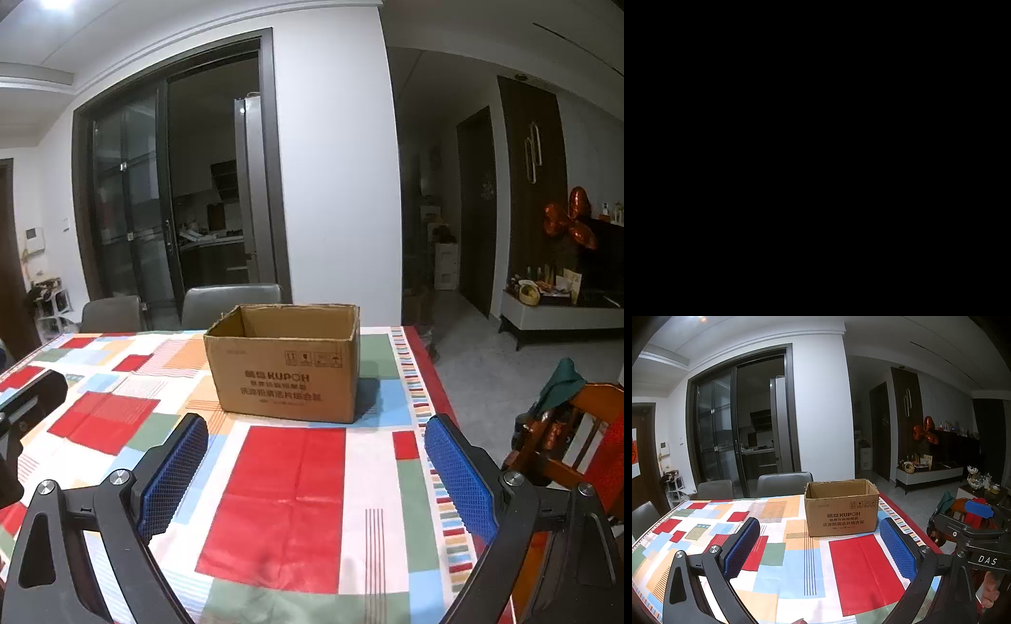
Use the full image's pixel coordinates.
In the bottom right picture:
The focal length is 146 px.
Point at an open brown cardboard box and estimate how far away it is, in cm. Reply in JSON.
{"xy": [841, 509], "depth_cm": 43.6}
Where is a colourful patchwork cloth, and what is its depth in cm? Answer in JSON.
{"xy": [798, 564], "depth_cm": 35.9}
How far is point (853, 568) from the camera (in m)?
0.332
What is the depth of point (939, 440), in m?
2.205
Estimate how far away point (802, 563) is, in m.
0.365
